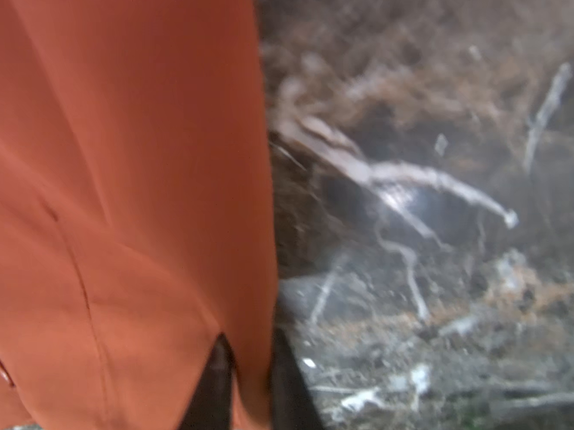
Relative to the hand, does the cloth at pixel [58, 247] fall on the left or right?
left
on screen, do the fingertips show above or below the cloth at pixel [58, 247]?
below
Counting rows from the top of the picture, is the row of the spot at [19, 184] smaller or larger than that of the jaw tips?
smaller
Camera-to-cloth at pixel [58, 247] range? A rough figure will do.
11 centimetres
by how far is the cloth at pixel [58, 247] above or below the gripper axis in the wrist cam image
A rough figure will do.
2 centimetres up
